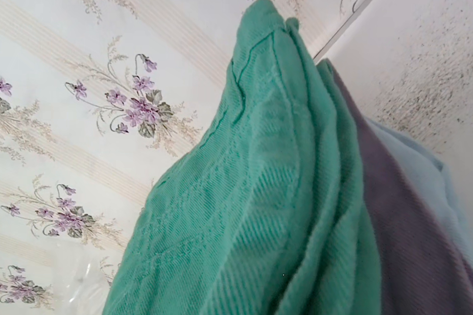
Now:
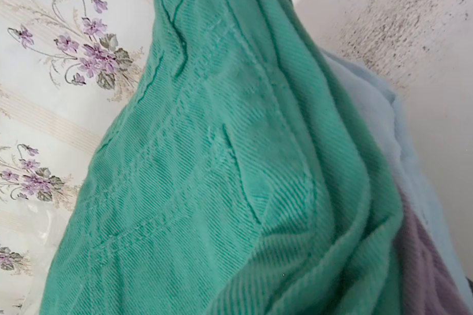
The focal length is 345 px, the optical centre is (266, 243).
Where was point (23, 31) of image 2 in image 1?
[79, 86]
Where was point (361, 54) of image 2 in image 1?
[397, 121]
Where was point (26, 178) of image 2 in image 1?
[60, 216]
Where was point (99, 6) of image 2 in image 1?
[149, 66]
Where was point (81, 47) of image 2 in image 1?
[129, 100]
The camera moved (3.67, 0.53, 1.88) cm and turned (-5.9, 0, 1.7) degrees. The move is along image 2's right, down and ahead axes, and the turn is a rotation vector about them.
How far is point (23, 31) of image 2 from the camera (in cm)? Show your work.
In image 1: (79, 86)
Lens distortion: small, but non-square pixels can throw off triangulation
Estimated depth ≈ 40.0 cm
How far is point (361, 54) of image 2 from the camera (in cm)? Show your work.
In image 1: (397, 121)
Lens distortion: small, but non-square pixels can throw off triangulation
Estimated depth ≈ 27.6 cm
